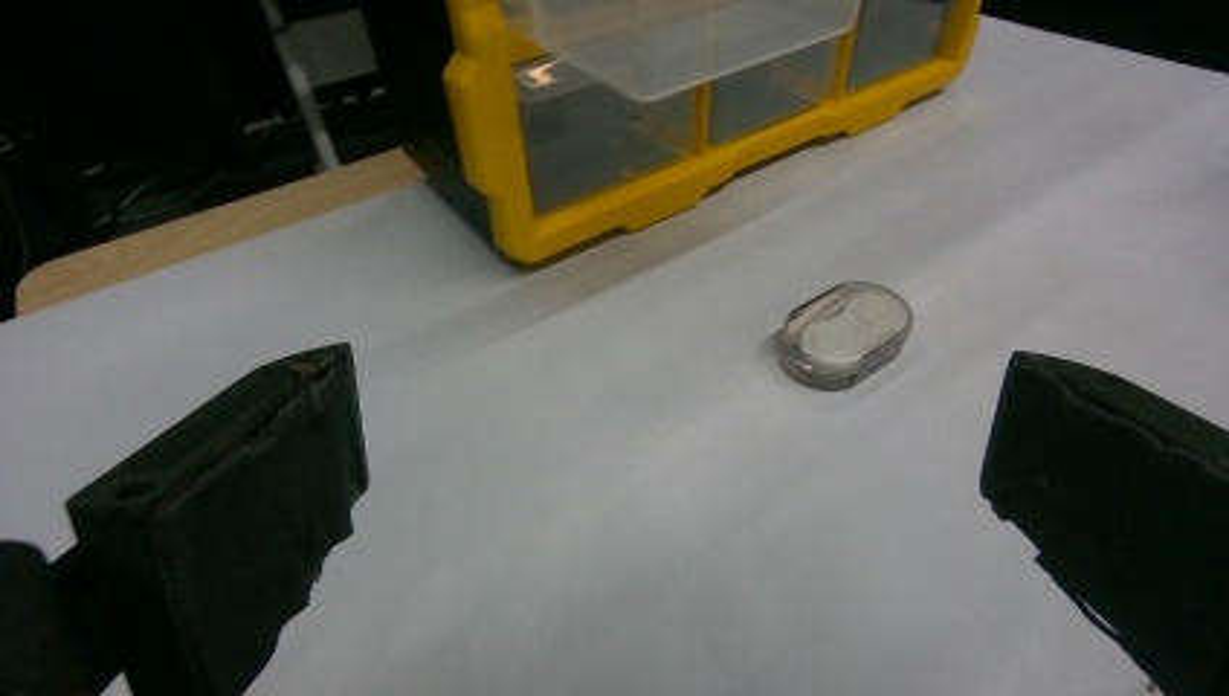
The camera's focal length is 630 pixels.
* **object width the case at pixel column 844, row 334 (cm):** 4.4
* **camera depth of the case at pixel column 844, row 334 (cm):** 27.4
